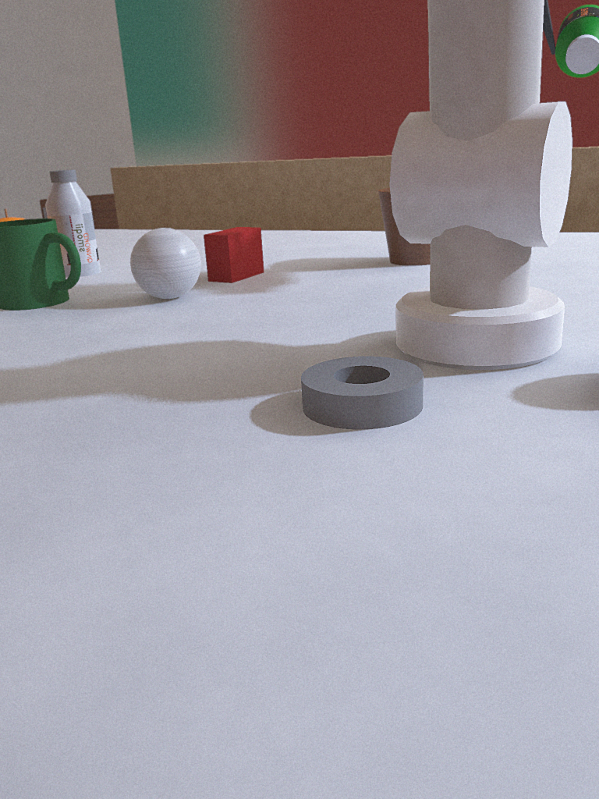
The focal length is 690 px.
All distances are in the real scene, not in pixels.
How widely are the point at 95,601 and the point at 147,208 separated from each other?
134.7cm

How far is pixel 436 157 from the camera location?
1.398ft

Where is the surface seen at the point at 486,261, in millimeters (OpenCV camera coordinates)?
(119, -88, 441)

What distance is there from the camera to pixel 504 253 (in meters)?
0.44

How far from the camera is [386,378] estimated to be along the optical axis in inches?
15.11

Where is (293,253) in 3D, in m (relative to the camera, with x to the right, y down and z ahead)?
(-0.008, -0.195, 0.930)

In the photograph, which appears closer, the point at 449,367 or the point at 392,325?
the point at 449,367

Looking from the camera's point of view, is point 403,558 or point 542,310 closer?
point 403,558

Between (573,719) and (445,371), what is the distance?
0.28 m

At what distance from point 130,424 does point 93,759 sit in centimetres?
23.1

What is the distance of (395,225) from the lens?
789mm

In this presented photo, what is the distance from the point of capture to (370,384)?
0.38 m

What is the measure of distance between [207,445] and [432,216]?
210 millimetres

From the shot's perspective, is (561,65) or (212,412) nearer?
(212,412)

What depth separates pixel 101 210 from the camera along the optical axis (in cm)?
273.9

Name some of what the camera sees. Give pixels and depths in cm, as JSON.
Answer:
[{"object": "mug", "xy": [35, 264], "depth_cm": 68.2}, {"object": "block", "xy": [234, 254], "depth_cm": 75.9}]

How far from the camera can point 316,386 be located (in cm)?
37.8

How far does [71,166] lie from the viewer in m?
5.20
